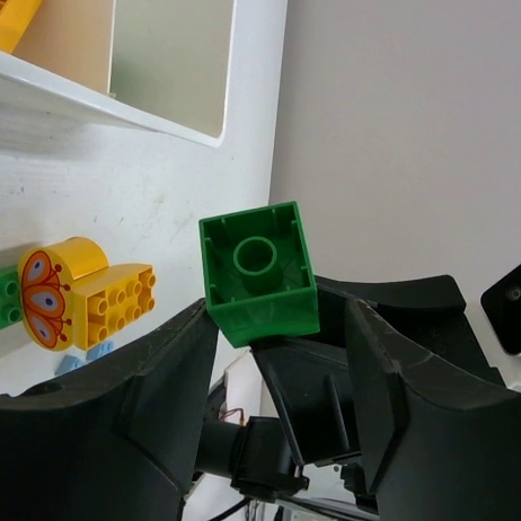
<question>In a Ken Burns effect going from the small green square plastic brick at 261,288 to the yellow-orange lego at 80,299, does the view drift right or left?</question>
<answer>left</answer>
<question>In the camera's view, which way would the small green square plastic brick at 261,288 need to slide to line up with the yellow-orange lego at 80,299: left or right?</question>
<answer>left</answer>
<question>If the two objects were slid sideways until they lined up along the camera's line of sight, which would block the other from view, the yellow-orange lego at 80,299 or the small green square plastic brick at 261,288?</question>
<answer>the small green square plastic brick</answer>
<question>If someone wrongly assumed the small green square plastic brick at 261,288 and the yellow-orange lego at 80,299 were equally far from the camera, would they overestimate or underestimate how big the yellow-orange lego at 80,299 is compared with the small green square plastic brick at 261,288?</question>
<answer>underestimate</answer>
